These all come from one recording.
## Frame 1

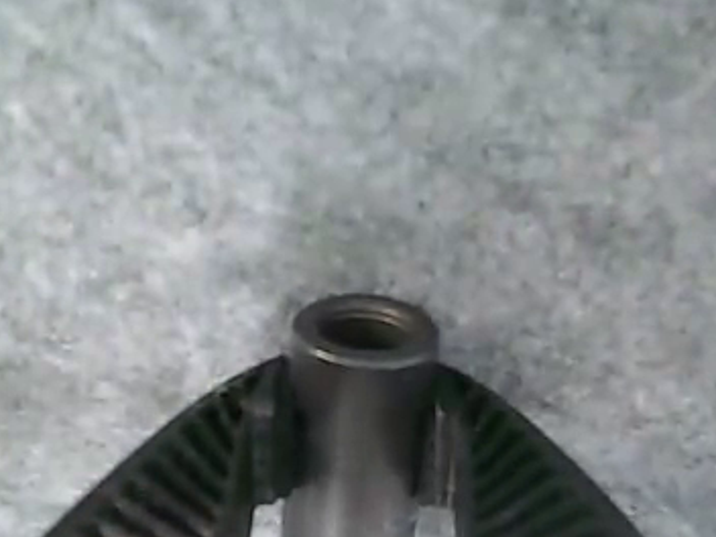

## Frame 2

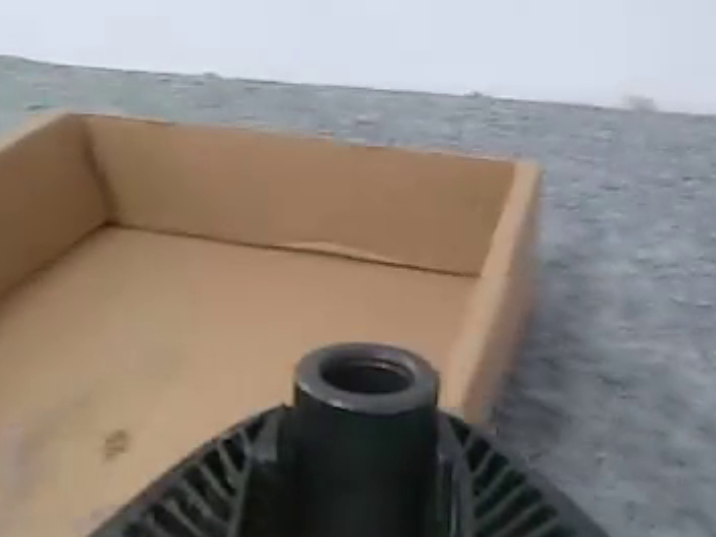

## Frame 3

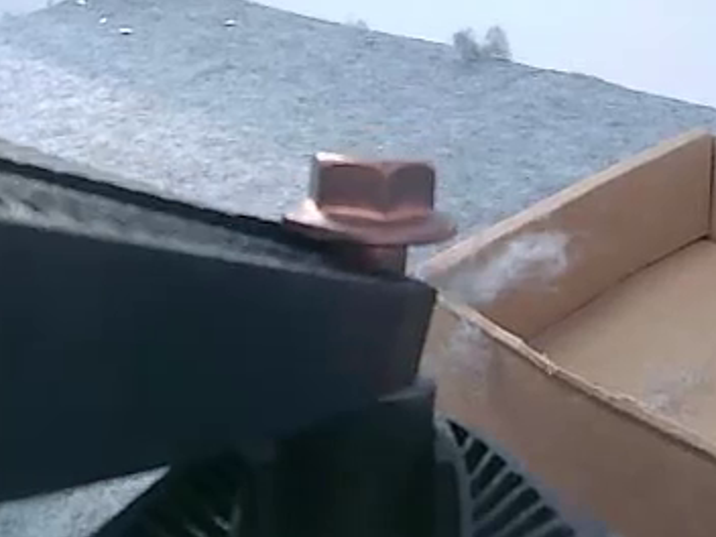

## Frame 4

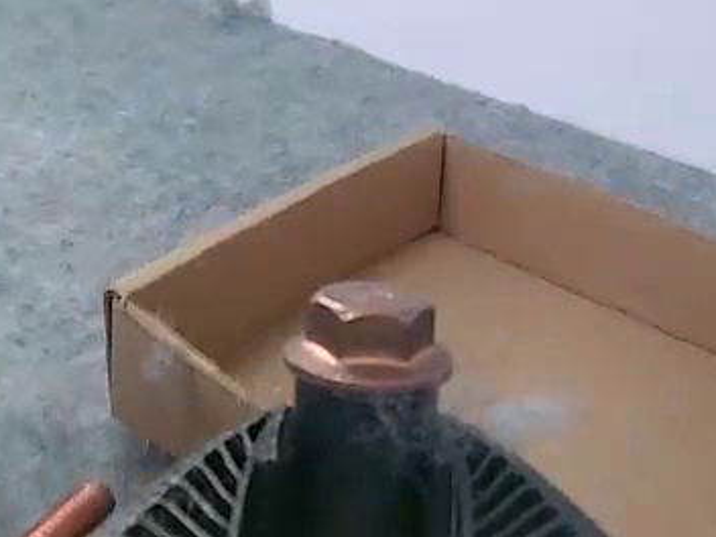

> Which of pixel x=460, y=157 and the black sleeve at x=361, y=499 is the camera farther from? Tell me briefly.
It would be pixel x=460, y=157.
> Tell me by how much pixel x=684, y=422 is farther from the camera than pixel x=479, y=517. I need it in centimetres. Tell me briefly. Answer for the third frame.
Estimated 14.6 cm.
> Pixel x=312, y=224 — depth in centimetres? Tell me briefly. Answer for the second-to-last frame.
The depth is 11.2 cm.
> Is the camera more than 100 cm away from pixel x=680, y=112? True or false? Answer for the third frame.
False.
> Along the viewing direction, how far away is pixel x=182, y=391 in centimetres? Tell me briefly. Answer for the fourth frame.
About 22.2 cm.
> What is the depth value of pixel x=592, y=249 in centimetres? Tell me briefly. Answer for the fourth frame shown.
Roughly 31.0 cm.
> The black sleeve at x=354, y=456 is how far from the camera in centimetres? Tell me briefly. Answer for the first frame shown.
It's roughly 10.9 cm from the lens.
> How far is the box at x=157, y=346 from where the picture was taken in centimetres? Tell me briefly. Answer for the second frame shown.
That's 25.4 cm.
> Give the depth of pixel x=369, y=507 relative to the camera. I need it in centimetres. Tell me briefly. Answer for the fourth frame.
Depth: 11.2 cm.
